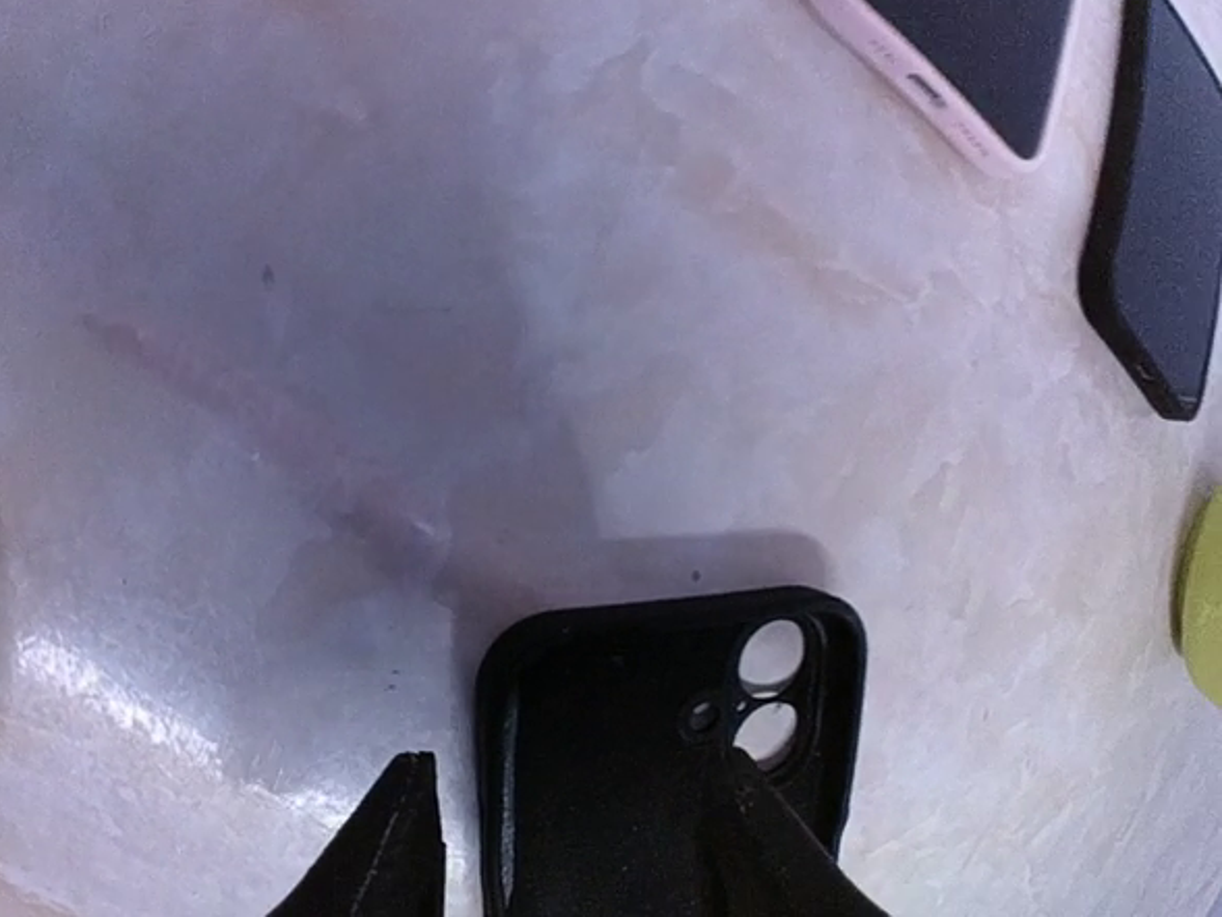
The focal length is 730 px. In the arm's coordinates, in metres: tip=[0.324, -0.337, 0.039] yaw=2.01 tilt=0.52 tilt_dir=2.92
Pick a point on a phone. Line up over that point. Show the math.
Phone: pixel (957, 9)
Going straight down, the gripper lands at: (517, 711)
Error right in the image ≈ 0.102 m
Error up in the image ≈ 0.140 m
Image right, in the arm's axes = (cos(yaw), sin(yaw)) = (cos(2.01), sin(2.01)) = (-0.425, 0.905)
Image up, in the arm's axes = (-sin(yaw), cos(yaw)) = (-0.905, -0.425)
Move = error right × image right + error up × image up = 0.102 × (-0.425, 0.905) + 0.140 × (-0.905, -0.425) = (-0.170, 0.033) m
Target = tip + move = (0.324, -0.337) + (-0.170, 0.033) = (0.154, -0.304) m
Length of the move = √((-0.170)² + 0.033²) = 0.173 m
Lined up before the move (within 0.02 m)? 0.173 ≥ 0.02, so no
